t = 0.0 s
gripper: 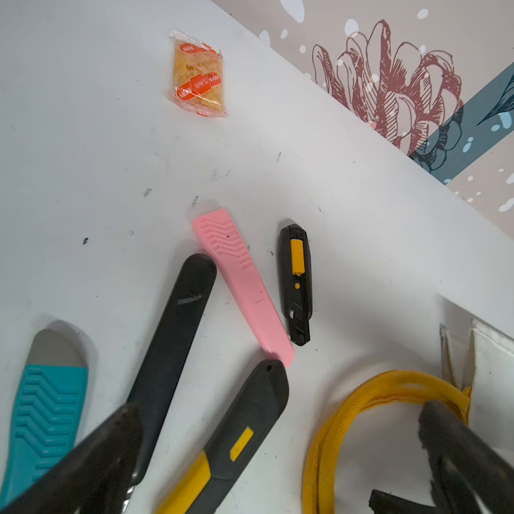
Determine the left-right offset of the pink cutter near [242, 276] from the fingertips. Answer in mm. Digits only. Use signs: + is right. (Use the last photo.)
-29
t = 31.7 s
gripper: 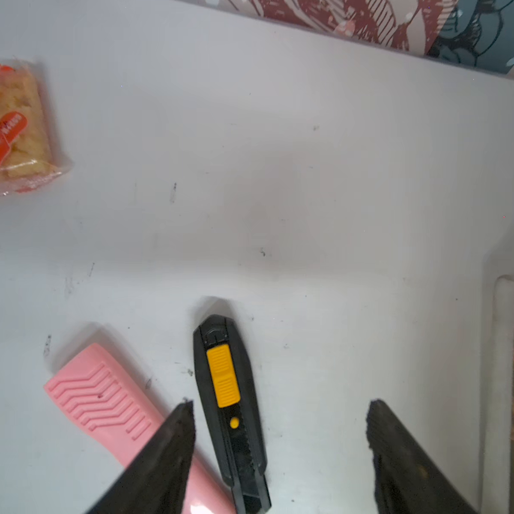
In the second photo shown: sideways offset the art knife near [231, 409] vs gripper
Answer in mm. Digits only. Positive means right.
-27
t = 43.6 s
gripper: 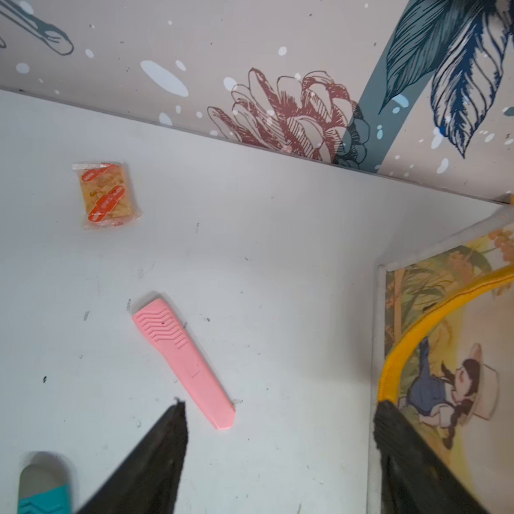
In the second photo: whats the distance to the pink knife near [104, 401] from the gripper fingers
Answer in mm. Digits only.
118
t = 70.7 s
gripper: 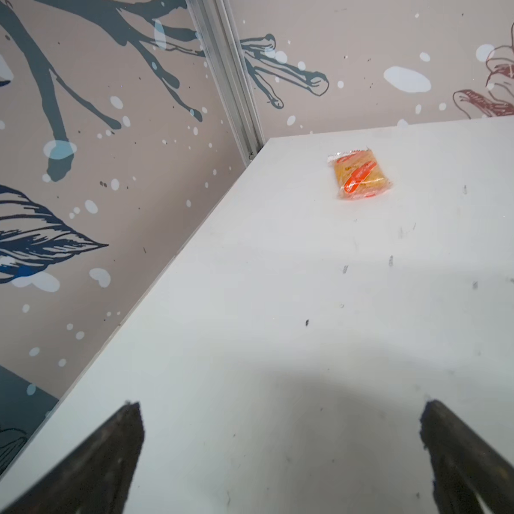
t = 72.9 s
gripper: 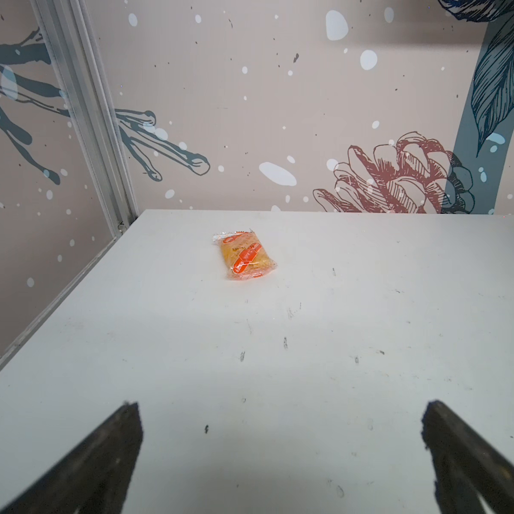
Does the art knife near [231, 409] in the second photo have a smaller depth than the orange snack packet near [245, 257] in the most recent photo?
Yes.
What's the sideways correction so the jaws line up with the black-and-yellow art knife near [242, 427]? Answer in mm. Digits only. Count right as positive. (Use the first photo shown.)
-24
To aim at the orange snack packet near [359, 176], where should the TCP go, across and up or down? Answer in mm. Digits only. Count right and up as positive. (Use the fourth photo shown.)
[+92, +12]
